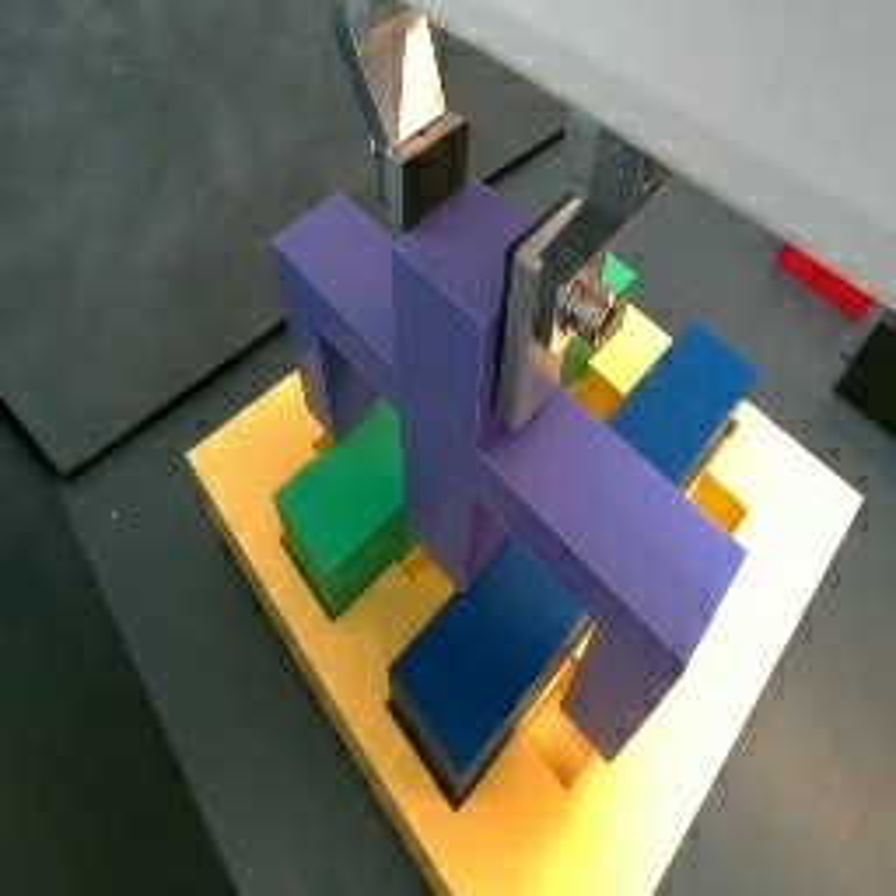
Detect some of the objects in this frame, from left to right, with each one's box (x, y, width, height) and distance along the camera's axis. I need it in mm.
yellow board: [189, 374, 672, 522]; 192 mm
green block: [273, 402, 140, 218]; 212 mm
blue block: [388, 542, 200, 260]; 186 mm
green block: [560, 252, 77, 136]; 286 mm
yellow board: [574, 304, 98, 112]; 294 mm
blue block: [609, 322, 147, 161]; 247 mm
red block: [777, 245, 95, 73]; 397 mm

